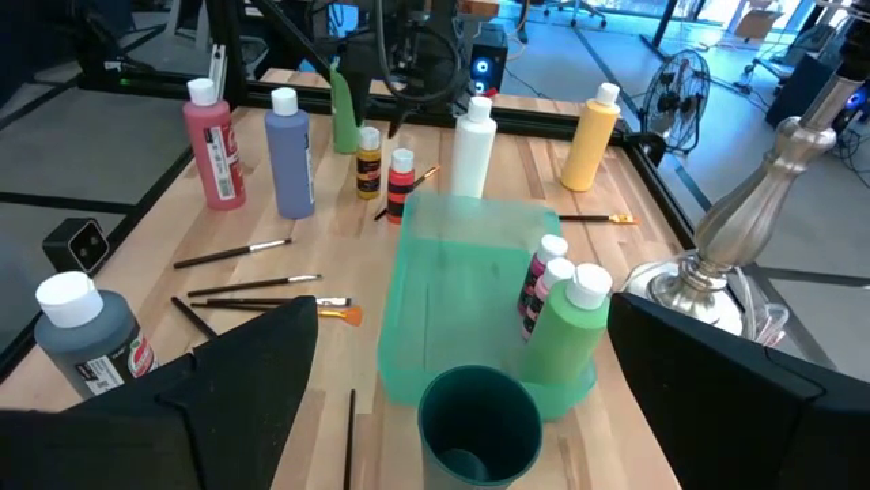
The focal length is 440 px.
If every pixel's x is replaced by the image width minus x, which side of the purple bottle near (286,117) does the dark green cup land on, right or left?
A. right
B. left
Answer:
B. left
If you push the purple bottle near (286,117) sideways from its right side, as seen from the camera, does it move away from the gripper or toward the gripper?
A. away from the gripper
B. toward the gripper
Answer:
A. away from the gripper
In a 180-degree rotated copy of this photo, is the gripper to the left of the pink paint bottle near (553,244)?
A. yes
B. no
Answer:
B. no
